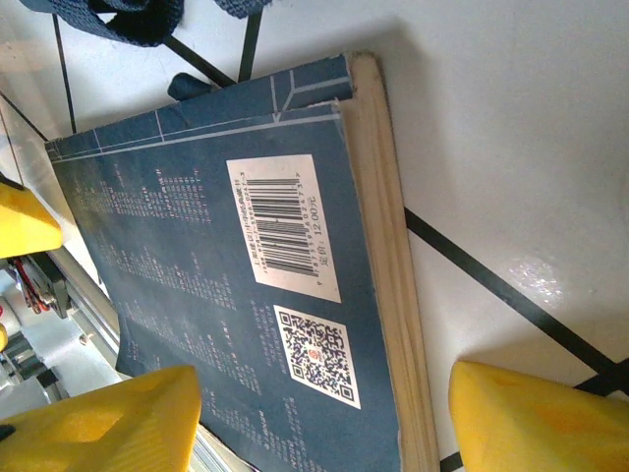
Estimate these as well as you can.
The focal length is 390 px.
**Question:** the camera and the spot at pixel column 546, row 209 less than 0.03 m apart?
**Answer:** No.

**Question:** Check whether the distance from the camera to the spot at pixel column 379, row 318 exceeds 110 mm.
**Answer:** No.

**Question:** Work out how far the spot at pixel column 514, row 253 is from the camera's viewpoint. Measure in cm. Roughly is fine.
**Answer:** 7 cm.

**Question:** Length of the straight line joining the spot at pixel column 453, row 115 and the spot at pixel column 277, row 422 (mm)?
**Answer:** 115 mm.

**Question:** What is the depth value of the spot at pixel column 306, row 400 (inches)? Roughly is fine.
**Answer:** 5 in.

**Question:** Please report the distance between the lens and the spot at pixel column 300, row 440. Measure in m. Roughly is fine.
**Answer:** 0.13 m.

